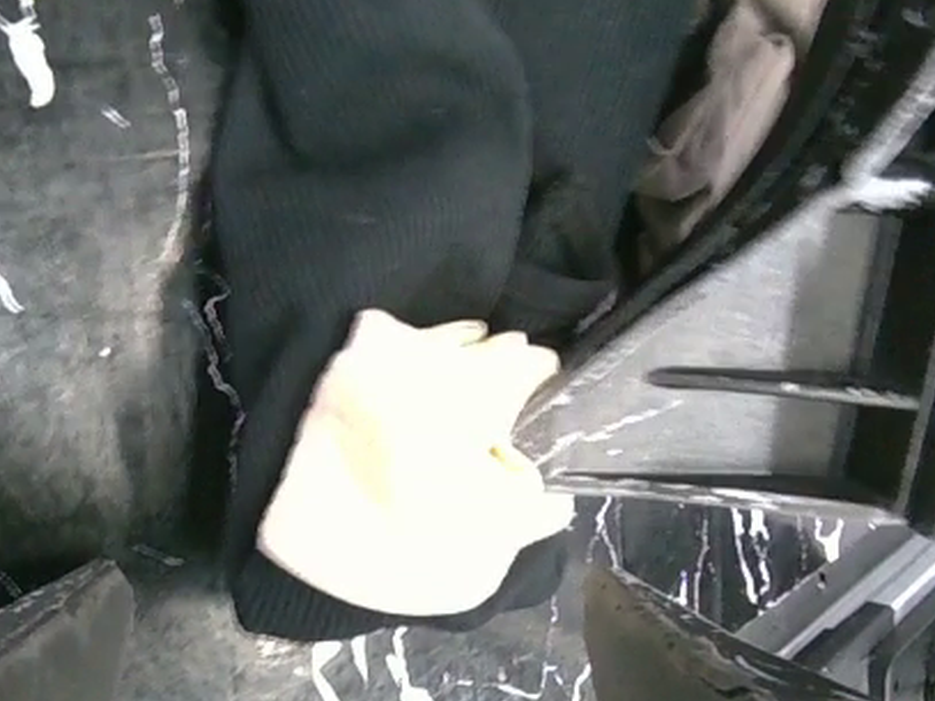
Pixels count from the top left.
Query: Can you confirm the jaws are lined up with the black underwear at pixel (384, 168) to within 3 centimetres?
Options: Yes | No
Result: No
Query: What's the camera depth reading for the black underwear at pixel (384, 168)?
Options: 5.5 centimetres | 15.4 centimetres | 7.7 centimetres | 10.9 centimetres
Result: 15.4 centimetres
